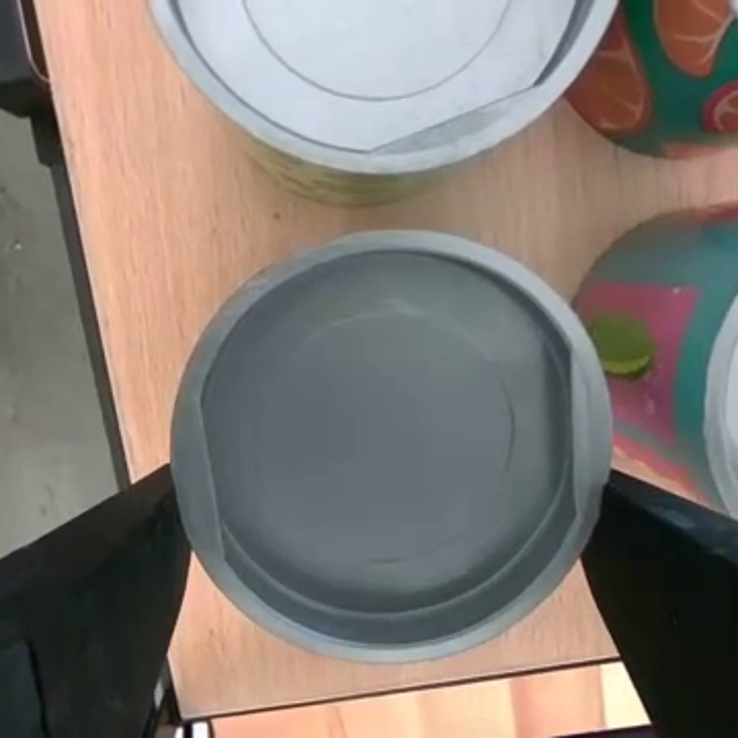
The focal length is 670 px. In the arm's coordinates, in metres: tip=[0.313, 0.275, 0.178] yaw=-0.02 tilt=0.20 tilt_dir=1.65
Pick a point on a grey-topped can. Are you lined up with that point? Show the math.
Grey-topped can: at (386, 439)
Where the gripper would land: (395, 485)
Error right in the image ~ -0.002 m
Error up in the image ~ 0.009 m
Image right, in the arm's axes = (cos(yaw), sin(yaw)) = (cos(-0.02), sin(-0.02)) = (1.000, -0.020)
Image up, in the arm's axes = (-sin(yaw), cos(yaw)) = (0.020, 1.000)
Move = error right * image right + error up * image up = -0.002 * (1.000, -0.020) + 0.009 * (0.020, 1.000) = (-0.002, 0.009) m
New position = tip + move = (0.313, 0.275) + (-0.002, 0.009) = (0.311, 0.284) m
Distance to move = sqrt((-0.002)**2 + 0.009**2) = 0.009 m
Lined up (within 0.02 m)? 0.009 < 0.02, so yes
